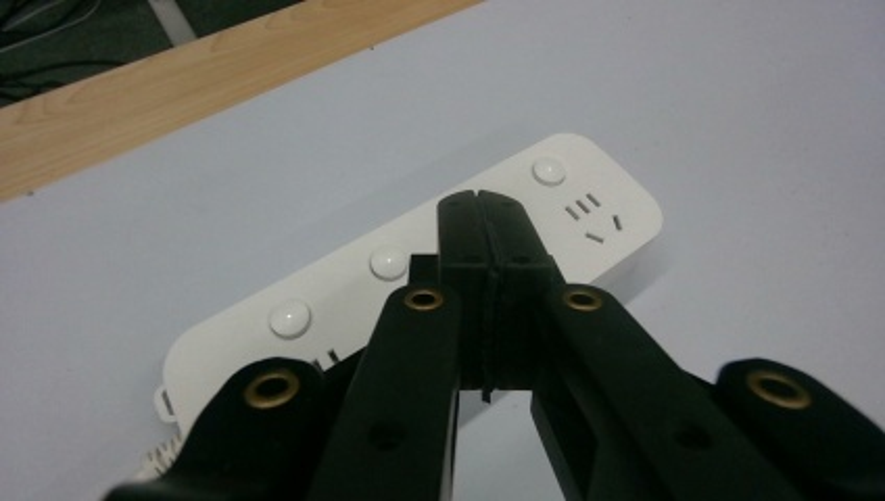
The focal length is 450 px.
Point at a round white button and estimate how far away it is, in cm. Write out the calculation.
Location: (291, 314)
Endpoints: (270, 318), (309, 318)
Span in the image = 309 - 270 = 39 px
Real span: about 1.4 cm
Distance = focal length * real span / span in the image = 450 * 1.4 / 39 = 16.2 cm
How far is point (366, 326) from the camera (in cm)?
16.5
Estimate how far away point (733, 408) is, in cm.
6.1
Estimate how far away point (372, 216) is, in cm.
22.7
